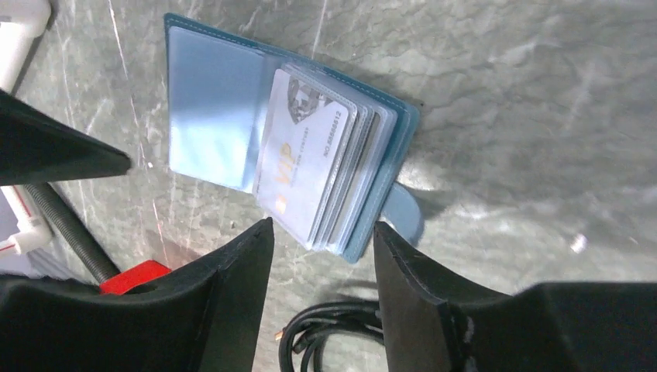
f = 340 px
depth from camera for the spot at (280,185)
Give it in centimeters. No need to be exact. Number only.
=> 20
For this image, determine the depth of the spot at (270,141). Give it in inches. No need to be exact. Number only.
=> 8
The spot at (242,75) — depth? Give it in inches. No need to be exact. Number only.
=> 7
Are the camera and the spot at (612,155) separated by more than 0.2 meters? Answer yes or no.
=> no
